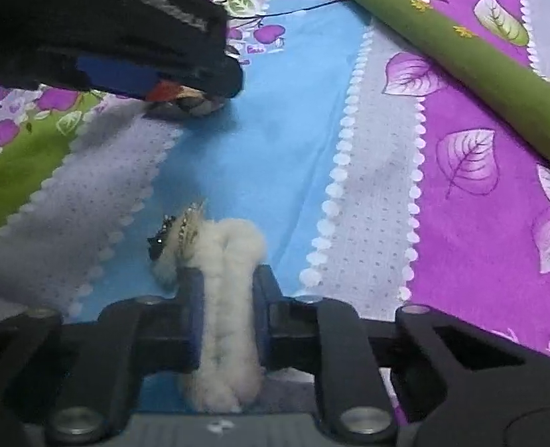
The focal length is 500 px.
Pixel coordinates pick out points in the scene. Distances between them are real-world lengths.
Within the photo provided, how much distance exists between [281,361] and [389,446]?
4.7 centimetres

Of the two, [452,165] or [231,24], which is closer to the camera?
[452,165]

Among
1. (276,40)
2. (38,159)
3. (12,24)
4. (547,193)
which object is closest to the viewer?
(12,24)

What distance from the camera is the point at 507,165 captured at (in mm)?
226

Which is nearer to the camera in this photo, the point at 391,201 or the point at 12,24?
the point at 12,24

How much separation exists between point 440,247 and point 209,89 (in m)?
0.116

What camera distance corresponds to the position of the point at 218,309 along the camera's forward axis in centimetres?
13.8

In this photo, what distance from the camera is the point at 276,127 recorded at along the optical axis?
0.796 feet

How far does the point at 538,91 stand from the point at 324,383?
22.1cm

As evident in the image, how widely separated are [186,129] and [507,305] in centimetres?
16.8

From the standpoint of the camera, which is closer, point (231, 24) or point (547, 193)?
point (547, 193)

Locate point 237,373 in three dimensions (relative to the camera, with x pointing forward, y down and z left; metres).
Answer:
(0.126, 0.040, 0.009)

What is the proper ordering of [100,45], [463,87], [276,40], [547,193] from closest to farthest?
1. [100,45]
2. [547,193]
3. [463,87]
4. [276,40]

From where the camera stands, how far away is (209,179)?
218 millimetres

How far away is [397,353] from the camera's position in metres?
0.099

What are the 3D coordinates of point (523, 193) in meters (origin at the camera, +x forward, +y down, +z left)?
(0.214, -0.011, -0.119)

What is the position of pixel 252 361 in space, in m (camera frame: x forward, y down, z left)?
(0.128, 0.037, 0.005)

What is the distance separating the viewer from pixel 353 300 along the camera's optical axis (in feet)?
0.585

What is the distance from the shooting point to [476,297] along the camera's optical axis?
0.179 m

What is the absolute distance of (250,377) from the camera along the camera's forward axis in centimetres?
12.7

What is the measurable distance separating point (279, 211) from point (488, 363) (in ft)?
0.436

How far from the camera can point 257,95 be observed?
10.24 inches

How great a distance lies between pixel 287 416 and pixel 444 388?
0.085 ft
